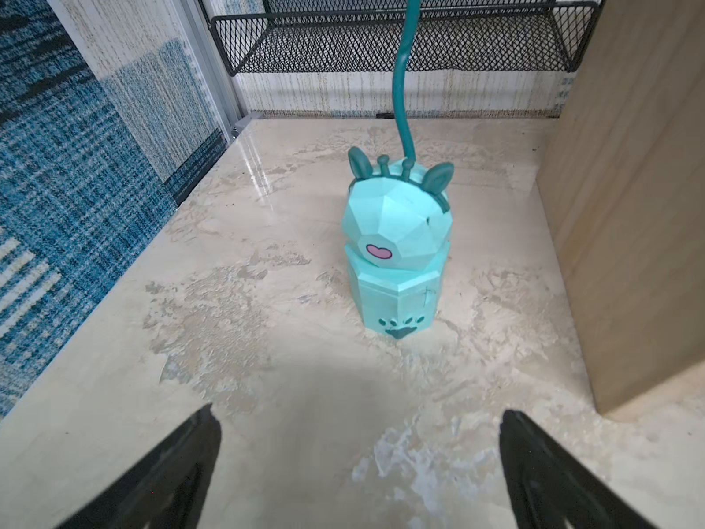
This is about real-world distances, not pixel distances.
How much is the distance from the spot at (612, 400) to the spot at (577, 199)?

11.4cm

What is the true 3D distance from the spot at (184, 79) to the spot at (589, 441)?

50.5cm

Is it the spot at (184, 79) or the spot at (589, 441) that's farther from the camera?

the spot at (184, 79)

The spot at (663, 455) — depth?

13.8cm

